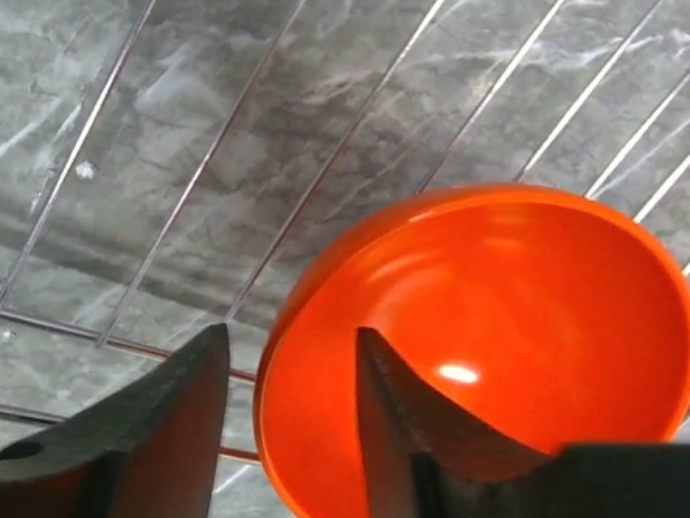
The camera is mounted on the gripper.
1. Based on this photo, what's the distance between the point at (577, 170) and the point at (440, 122), in centimetres? Return JSON.
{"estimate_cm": 6.8}
2. Based on this photo, what's the distance between the point at (271, 147) and the point at (496, 101), in centimetres? Return JSON.
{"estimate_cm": 7.8}
3. Based on this photo, what's the distance between the point at (648, 363) and the point at (409, 321), in centimetres? Return JSON.
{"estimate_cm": 6.5}
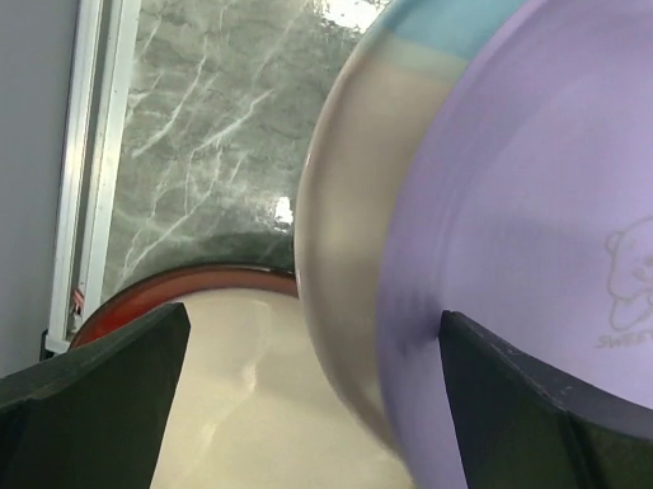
4. Based on this photo, what's the distance between the point at (202, 43) and the point at (572, 103), in centimetres? Return JSON.
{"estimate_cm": 14.6}
5. Based on this photo, what's the distance between the point at (418, 457) and the point at (59, 177), in centimetres? Return JSON.
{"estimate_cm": 22.5}
6. Based on this photo, what's the distance between the point at (309, 454) and the point at (3, 103), in centimetres? Return JSON.
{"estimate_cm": 21.8}
